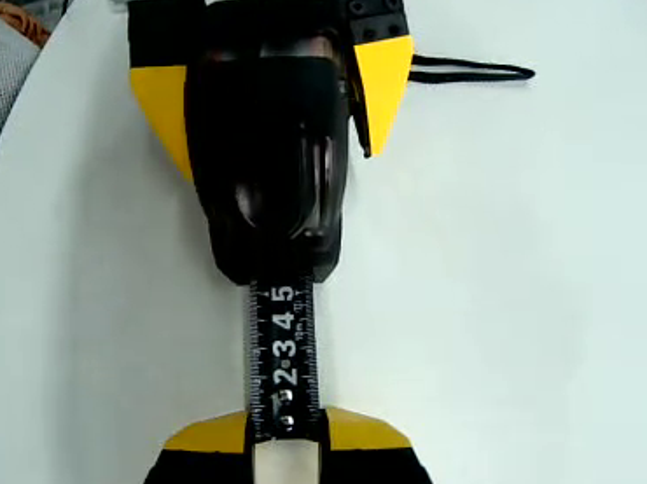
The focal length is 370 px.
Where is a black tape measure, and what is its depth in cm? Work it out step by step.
Location: (282, 406)
Endpoints: (249, 360), (316, 357)
Apparent size = √((316 − 249)² + (360 − 357)²) = 67 px
True size ≈ 2.2 cm
Distance = focal length × true size ÷ apparent size = 370 × 2.2 ÷ 67 = 12.1 cm
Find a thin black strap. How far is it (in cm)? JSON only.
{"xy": [473, 70], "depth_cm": 18.6}
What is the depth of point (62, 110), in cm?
19.1
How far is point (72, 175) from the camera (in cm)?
17.0
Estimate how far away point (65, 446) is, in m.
0.12
